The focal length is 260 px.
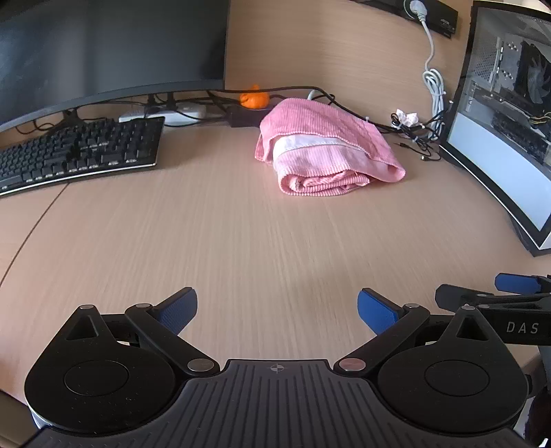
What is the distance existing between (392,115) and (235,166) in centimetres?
41.1

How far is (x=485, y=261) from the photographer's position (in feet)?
0.829

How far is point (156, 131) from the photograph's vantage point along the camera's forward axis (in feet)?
1.213

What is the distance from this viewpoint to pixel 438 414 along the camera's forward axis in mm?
36

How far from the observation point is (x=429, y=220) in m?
0.309

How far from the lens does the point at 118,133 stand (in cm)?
35.0

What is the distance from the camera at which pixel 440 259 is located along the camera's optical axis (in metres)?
0.254

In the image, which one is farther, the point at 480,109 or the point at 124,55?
the point at 480,109

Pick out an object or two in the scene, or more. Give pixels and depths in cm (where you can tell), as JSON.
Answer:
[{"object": "desk", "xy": [241, 241], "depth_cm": 25.5}, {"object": "black keyboard", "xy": [79, 151], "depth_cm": 32.4}, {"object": "dark monitor", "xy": [103, 44], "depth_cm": 27.9}, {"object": "glass-sided computer case", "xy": [499, 120]}, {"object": "pink garment", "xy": [327, 151], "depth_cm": 32.9}]

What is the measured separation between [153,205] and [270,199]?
0.459 ft

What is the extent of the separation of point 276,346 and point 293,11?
1.837 feet

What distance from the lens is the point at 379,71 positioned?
1.577 feet

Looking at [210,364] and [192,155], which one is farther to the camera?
[192,155]

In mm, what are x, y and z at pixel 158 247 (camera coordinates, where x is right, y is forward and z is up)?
(-111, 236, -22)

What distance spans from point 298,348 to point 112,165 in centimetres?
34.3

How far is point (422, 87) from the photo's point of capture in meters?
0.500

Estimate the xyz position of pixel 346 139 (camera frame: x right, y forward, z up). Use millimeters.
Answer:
(105, 339, 120)

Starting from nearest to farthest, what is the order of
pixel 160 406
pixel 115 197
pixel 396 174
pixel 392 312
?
pixel 160 406
pixel 392 312
pixel 115 197
pixel 396 174
